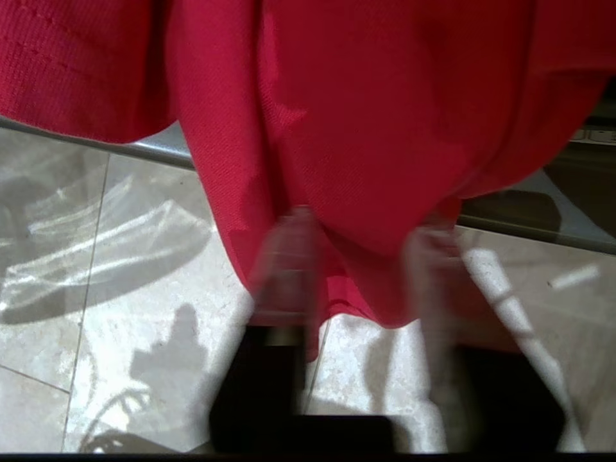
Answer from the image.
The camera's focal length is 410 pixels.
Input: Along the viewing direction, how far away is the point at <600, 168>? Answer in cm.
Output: Approximately 13.5 centimeters.
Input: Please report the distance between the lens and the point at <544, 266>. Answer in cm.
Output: Roughly 43.4 centimeters from the viewpoint.
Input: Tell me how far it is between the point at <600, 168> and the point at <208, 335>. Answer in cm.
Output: About 49.1 centimeters apart.
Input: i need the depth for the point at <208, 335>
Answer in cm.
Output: Its depth is about 54.1 centimeters.
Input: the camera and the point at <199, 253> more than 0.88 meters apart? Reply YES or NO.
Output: NO.
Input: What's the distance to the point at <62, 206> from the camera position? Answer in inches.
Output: The camera is 23.0 inches from the point at <62, 206>.
